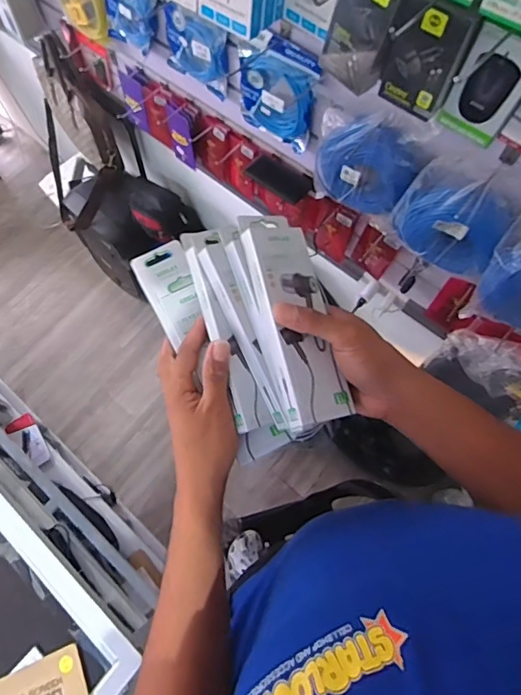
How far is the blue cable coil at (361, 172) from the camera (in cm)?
83.9
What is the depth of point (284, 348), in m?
0.425
